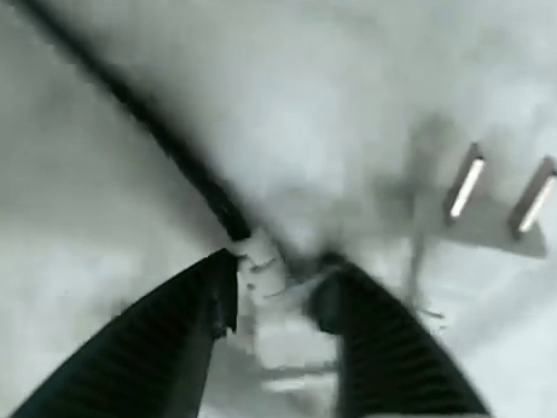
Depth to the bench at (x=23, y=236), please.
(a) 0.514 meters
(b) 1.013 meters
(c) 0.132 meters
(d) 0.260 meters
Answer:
(c)
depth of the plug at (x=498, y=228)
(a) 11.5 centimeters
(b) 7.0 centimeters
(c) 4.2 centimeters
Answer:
(a)
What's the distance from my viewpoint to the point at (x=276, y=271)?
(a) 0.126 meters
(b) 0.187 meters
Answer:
(a)
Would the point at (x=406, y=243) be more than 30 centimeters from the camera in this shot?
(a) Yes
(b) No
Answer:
(b)
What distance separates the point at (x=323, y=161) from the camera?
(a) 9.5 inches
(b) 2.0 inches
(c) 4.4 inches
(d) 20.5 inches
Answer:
(c)
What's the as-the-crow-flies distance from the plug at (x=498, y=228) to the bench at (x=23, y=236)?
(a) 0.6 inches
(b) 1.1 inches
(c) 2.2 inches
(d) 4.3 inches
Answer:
(d)
